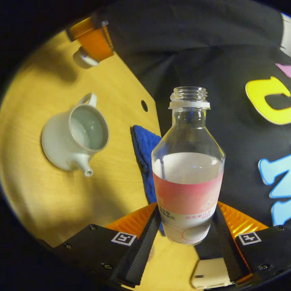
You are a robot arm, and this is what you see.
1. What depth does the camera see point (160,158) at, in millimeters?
It's about 91 mm away.
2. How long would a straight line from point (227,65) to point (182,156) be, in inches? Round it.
About 26 in, straight-line.
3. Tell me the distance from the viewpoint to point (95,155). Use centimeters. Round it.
The depth is 20 cm.
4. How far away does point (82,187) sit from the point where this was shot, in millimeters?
154 mm or so.
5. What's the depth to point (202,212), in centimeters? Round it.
The depth is 9 cm.
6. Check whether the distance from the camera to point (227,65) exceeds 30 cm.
yep
